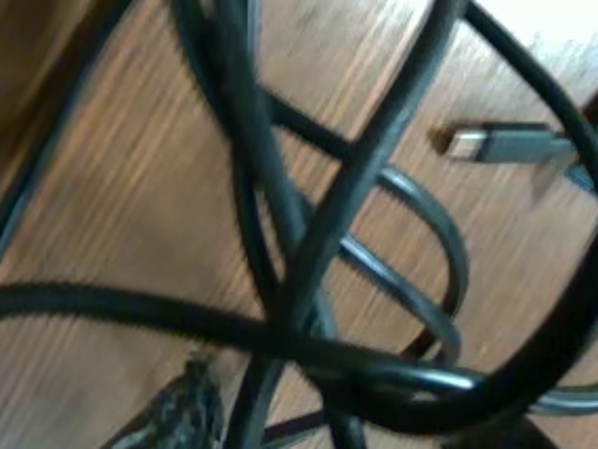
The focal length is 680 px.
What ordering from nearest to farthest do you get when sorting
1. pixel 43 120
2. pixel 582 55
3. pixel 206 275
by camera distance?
pixel 43 120 < pixel 206 275 < pixel 582 55

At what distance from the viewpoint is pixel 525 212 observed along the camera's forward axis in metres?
0.168

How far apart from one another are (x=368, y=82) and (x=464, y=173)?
0.035 m

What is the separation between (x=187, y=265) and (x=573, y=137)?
0.294 feet

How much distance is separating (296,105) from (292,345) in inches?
2.46

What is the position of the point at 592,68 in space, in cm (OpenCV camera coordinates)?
(7.3, -3.9, 16.2)

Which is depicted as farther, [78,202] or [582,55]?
[582,55]

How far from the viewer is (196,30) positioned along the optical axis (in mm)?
105

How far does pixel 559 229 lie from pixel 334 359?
0.118 metres

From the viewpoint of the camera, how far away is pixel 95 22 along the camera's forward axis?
111mm

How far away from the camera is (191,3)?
0.106 meters

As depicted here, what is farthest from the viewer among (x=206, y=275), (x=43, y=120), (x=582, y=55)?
(x=582, y=55)

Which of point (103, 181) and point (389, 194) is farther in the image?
point (389, 194)

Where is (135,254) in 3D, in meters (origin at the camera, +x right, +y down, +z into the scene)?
(-0.030, 0.005, 0.128)

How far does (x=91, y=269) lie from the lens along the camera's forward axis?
12.5 cm

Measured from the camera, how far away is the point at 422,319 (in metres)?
0.158

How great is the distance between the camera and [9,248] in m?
0.118

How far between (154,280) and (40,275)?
0.78 inches

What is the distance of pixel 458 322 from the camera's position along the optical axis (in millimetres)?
170

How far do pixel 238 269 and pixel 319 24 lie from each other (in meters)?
0.051

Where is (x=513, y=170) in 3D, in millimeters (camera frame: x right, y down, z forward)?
(52, -13, 162)

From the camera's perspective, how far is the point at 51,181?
0.383 feet
